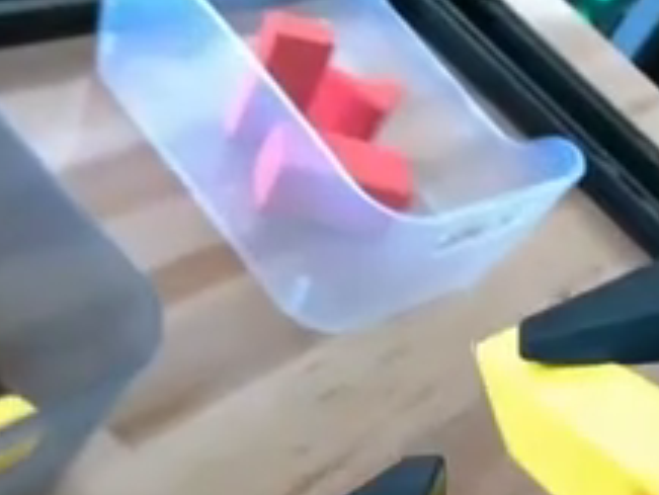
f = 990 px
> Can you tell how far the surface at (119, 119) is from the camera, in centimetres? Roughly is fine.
46 centimetres
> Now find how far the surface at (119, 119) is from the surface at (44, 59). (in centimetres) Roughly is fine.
4 centimetres
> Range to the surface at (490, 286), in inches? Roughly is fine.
19 inches
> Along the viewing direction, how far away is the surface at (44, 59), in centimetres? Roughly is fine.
47 centimetres
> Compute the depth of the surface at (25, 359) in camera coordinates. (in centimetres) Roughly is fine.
35 centimetres
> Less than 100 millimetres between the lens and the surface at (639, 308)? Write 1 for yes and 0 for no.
0
